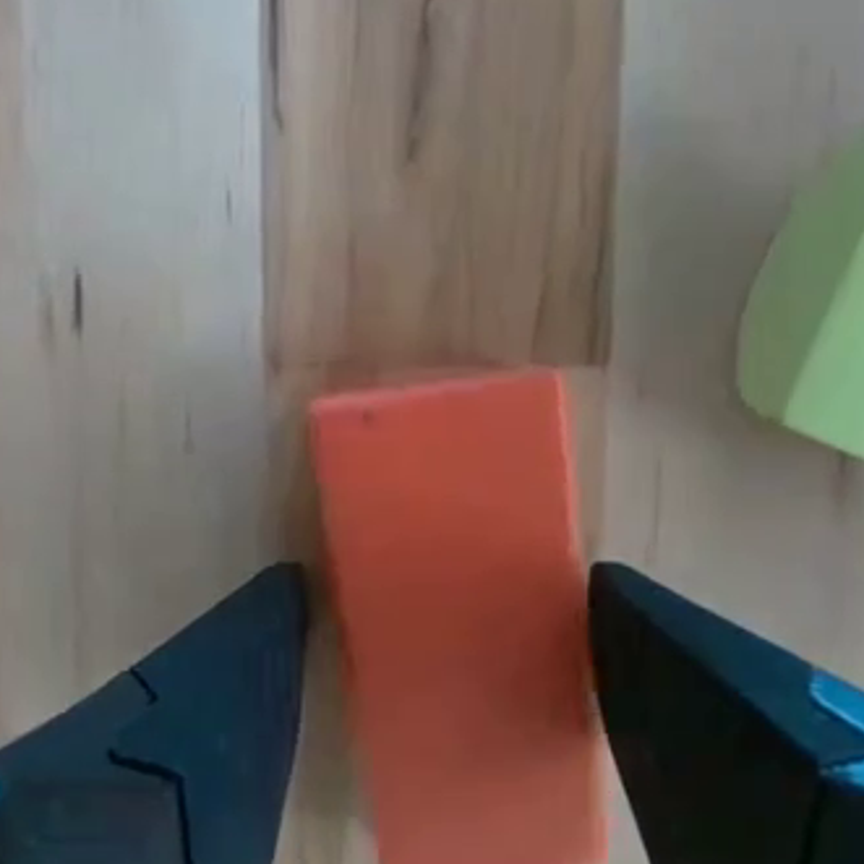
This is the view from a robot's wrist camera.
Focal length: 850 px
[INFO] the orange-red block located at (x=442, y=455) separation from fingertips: 2 centimeters
